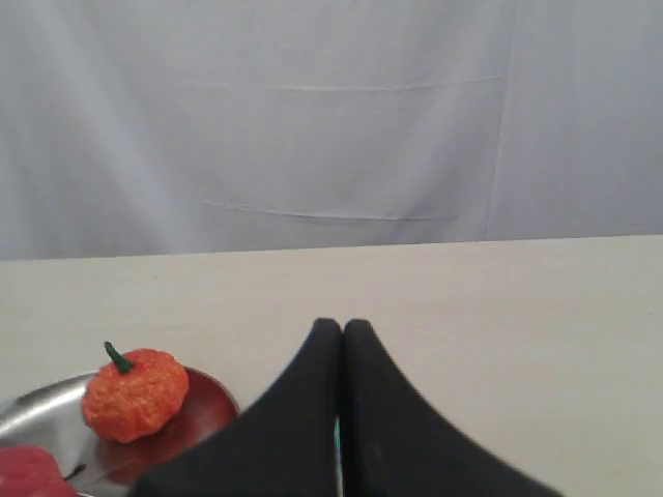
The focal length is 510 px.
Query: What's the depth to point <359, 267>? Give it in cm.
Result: Depth: 66.6 cm.
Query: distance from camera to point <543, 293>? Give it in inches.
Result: That's 22.0 in.
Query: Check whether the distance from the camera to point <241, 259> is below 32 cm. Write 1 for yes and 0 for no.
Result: 0
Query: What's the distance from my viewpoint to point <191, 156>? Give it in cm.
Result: 99.3 cm from the camera.
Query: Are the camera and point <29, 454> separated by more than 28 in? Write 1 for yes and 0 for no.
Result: 0
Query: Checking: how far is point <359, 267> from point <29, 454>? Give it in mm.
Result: It's about 423 mm.
